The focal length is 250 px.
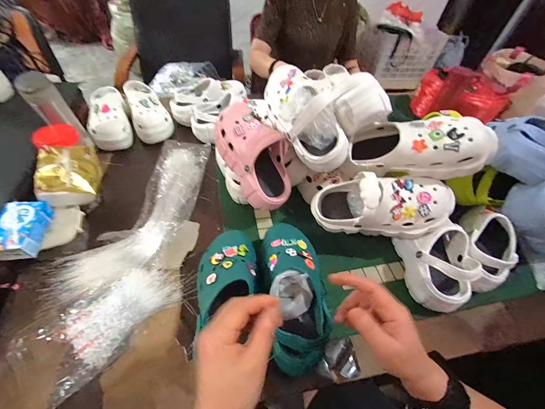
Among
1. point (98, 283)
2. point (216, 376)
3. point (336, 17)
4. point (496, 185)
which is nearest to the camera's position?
point (216, 376)

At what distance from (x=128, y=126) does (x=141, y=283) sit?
501 mm

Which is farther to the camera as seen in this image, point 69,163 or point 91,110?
point 91,110

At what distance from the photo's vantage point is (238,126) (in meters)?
0.544

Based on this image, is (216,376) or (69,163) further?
(69,163)

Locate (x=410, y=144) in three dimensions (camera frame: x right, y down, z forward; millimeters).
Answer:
(255, -111, 464)

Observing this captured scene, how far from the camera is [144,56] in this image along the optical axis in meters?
1.288

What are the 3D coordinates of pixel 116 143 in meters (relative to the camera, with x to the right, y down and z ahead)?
(-0.450, -0.177, 0.728)

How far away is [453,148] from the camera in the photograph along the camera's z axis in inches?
17.28

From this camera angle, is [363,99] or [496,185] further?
[496,185]

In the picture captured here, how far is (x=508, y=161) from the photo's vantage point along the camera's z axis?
0.490m

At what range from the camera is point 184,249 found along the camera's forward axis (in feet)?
1.855

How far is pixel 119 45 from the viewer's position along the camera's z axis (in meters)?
2.081

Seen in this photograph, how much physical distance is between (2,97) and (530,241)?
4.555 feet

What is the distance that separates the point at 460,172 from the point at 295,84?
0.354 m

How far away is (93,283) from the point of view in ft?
1.593

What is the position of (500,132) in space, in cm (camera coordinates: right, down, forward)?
(47.7, -15.0, 52.8)

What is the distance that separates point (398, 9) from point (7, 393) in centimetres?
301.5

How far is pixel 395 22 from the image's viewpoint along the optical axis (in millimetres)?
2115

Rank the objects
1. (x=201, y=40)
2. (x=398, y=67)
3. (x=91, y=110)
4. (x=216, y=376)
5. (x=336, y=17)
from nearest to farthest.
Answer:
(x=216, y=376) → (x=91, y=110) → (x=336, y=17) → (x=201, y=40) → (x=398, y=67)

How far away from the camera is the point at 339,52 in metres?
1.147

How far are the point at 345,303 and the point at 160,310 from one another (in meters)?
0.345

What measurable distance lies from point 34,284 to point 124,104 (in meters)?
0.572
